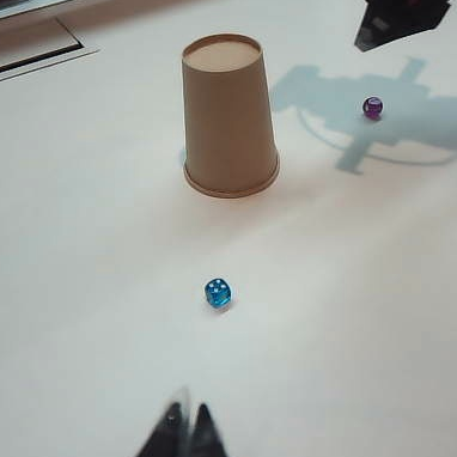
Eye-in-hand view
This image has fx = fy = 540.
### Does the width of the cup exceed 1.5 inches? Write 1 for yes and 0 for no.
1

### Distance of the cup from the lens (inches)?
13.7 inches

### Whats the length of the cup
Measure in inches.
4.4 inches

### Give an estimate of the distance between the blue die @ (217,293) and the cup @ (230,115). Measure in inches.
4.5 inches

